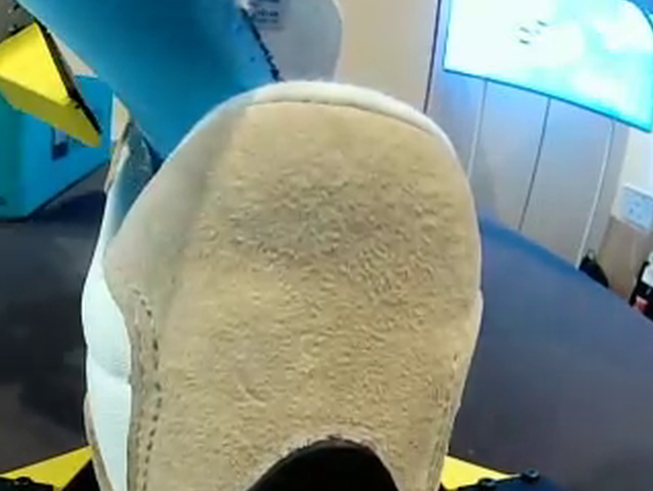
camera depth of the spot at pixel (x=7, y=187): 1ft.
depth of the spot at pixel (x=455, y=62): 6ft.
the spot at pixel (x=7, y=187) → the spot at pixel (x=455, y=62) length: 6ft.
